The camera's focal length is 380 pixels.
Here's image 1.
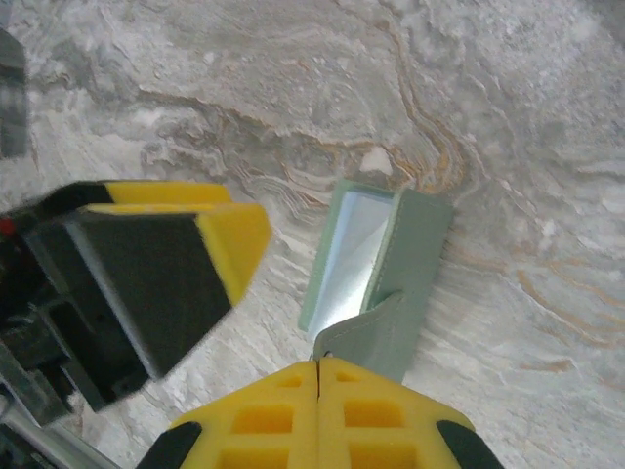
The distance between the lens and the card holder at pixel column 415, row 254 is 19.8 cm.
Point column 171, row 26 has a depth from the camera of 34.4 cm.
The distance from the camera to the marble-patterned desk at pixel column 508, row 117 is 21.2 cm.
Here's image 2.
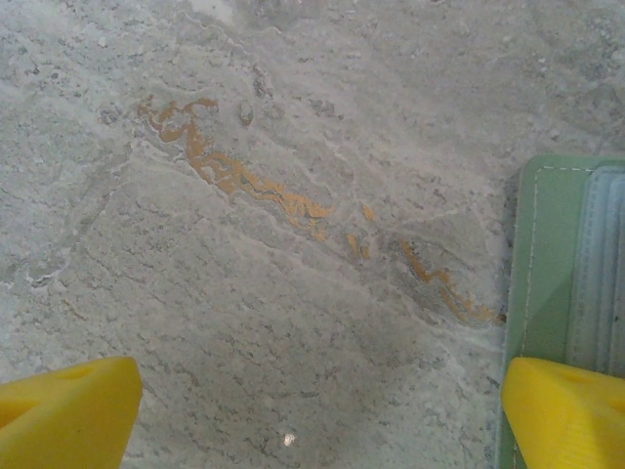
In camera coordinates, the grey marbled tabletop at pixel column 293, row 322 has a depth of 10.8 cm.
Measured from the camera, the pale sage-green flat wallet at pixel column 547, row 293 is 9.5 cm away.
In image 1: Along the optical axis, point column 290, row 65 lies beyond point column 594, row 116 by 8.7 cm.
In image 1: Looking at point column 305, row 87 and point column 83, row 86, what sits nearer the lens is point column 305, row 87.
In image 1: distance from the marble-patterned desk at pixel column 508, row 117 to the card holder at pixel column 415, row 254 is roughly 9.5 cm
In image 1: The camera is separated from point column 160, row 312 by 12.0 cm.
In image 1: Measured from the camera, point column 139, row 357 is 12.2 cm away.
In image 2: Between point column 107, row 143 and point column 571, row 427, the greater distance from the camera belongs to point column 107, row 143.
